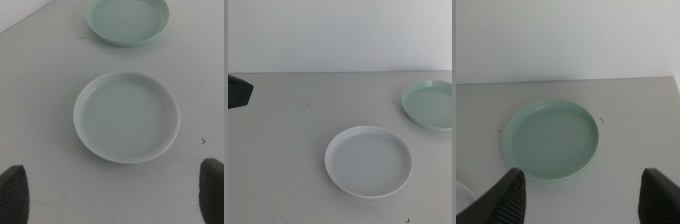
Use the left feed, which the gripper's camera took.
> Which sits further from the lens, the white bowl @ [126, 116] or the pale mint green bowl @ [127, 20]?
Looks like the pale mint green bowl.
> In this image, is the white bowl @ [126, 116] narrower than 4 in? Reply YES or NO.
NO
> Estimate the real-world distance between the pale mint green bowl @ [127, 20] and the white bowl @ [126, 116].
They're about 10.9 in apart.
